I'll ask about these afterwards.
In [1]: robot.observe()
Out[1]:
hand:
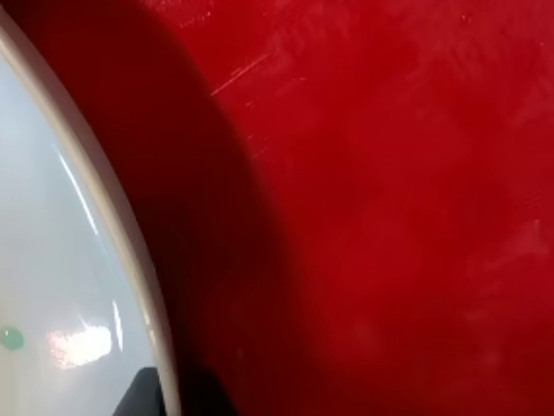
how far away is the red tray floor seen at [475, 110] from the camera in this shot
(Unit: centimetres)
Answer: 8.0
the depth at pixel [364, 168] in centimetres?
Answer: 8.5
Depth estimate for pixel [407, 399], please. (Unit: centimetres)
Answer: 9.6
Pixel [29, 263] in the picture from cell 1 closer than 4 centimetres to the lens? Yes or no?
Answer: No
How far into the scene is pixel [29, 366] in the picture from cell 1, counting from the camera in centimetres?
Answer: 10.4
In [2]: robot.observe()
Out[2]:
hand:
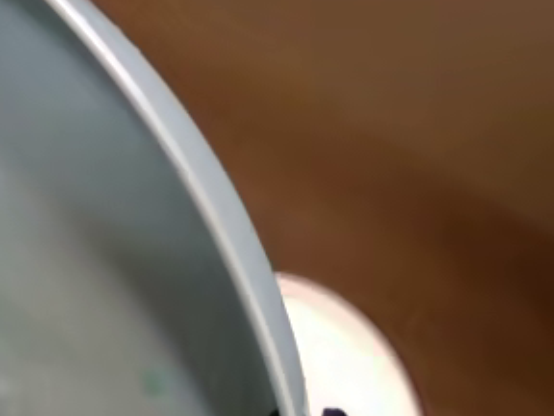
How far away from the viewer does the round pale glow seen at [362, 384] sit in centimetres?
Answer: 37.9
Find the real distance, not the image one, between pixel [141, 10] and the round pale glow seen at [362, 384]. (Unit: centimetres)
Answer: 35.9
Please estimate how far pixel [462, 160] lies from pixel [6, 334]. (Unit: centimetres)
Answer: 62.6
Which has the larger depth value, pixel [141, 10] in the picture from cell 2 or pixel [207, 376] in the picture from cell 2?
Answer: pixel [141, 10] in the picture from cell 2
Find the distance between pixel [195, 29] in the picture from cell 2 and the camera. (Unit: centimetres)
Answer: 55.6
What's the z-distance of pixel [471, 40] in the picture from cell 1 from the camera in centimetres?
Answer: 7.7
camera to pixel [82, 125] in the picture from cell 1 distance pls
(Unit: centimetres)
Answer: 8.7
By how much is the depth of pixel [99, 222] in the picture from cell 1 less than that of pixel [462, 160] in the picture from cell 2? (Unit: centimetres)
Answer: 60.1
